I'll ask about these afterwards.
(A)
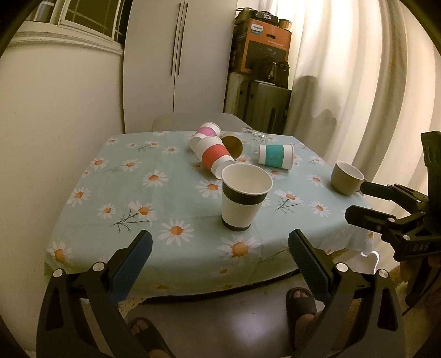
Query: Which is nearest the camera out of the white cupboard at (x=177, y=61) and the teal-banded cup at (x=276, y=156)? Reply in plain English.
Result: The closer one is the teal-banded cup.
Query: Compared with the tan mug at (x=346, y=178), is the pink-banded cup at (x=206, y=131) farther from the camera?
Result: Yes
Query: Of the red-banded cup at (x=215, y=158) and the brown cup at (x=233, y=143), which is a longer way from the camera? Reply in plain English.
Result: the brown cup
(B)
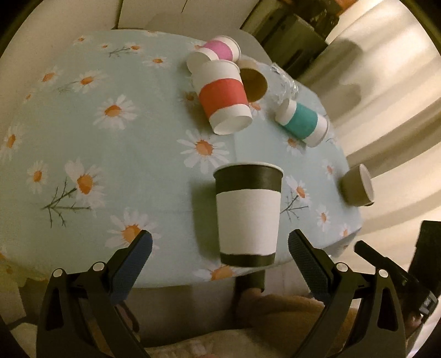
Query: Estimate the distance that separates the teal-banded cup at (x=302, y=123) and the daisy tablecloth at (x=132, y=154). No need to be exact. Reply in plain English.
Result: Estimated: 0.27 meters.
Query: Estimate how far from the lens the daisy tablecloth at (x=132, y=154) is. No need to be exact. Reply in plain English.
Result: Estimated at 0.17 meters.
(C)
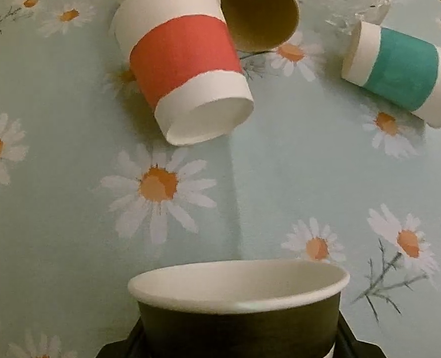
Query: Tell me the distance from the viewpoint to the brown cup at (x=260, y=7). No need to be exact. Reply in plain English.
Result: Roughly 0.23 meters.
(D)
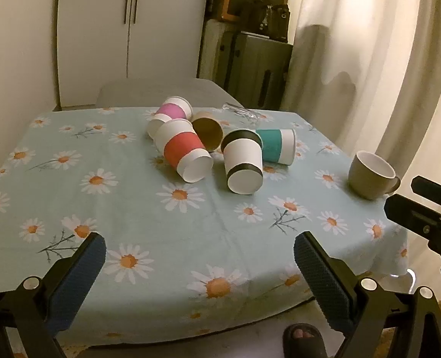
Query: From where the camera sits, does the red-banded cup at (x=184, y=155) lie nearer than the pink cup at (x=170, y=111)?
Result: Yes
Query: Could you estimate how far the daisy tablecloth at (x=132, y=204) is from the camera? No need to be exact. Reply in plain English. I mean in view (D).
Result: About 0.31 meters.
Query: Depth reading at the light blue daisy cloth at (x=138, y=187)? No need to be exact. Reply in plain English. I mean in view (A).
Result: Roughly 0.33 meters from the viewpoint.
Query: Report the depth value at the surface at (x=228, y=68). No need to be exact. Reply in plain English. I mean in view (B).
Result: That's 0.19 meters.
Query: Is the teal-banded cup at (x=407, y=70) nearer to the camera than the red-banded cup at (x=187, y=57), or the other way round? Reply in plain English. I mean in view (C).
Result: The red-banded cup is closest.
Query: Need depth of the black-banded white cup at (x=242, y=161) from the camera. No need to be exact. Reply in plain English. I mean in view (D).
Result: Looks like 0.35 meters.
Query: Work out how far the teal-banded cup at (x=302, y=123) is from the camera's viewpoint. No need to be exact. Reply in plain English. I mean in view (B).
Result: Somewhere near 0.27 meters.
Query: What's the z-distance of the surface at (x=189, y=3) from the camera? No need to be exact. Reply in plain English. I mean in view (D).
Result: Close to 1.23 meters.
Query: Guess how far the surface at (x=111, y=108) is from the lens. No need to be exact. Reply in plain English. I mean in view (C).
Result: Estimated at 0.20 meters.
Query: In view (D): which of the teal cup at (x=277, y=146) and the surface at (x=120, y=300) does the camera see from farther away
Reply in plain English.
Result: The teal cup at (x=277, y=146), by depth.
